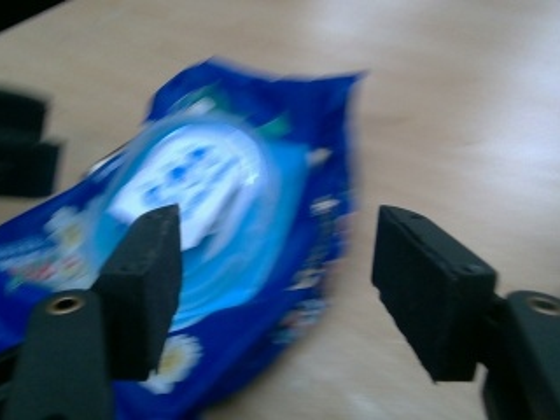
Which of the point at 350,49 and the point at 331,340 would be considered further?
the point at 350,49

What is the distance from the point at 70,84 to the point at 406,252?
0.961 ft

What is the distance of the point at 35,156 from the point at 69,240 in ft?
0.191

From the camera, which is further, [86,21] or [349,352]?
[86,21]

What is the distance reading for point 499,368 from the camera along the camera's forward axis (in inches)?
2.64

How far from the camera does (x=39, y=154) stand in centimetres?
13.3

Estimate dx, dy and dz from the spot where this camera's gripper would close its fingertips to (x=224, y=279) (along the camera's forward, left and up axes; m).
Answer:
(0.044, 0.022, -0.020)

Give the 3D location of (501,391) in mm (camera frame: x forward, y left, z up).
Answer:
(66, -37, -30)

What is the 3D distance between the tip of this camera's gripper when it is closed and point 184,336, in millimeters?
59

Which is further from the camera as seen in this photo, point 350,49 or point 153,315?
point 350,49

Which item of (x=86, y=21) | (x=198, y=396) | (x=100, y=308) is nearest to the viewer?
(x=100, y=308)

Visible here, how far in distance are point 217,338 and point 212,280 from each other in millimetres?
26

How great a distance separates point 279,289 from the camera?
0.491 feet

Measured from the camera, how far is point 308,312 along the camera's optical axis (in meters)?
0.156

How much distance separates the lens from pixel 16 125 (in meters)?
0.173

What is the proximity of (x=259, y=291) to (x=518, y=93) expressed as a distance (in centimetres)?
22.7

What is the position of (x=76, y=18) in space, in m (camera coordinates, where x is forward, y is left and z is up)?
(0.356, 0.201, 0.189)

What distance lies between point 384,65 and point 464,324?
25.6 centimetres

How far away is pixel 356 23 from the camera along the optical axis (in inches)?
13.16

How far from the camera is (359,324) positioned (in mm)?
160

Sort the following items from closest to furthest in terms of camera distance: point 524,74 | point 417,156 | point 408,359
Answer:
point 408,359, point 417,156, point 524,74

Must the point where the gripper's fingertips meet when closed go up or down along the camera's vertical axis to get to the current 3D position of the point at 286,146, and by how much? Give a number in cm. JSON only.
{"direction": "up", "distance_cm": 4.0}

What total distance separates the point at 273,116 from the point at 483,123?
0.131 m

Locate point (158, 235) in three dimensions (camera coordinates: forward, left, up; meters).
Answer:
(0.080, 0.026, -0.005)

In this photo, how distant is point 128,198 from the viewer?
0.540ft

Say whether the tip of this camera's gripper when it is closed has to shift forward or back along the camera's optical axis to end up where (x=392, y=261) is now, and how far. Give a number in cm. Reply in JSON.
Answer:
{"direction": "back", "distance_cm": 2.1}

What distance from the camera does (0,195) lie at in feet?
0.426
